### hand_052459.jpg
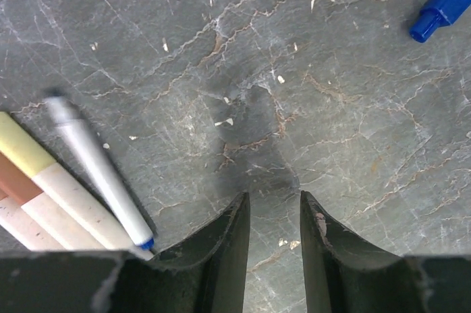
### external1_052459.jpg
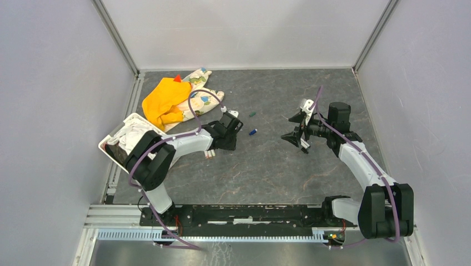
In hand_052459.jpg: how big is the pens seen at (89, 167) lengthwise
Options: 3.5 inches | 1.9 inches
3.5 inches
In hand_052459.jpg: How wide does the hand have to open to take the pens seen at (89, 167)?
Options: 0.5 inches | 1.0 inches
0.5 inches
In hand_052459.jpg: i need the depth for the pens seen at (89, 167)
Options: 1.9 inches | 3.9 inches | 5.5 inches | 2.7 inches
5.5 inches
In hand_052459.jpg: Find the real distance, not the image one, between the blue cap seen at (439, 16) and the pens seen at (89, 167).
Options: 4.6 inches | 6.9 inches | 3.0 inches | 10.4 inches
6.9 inches
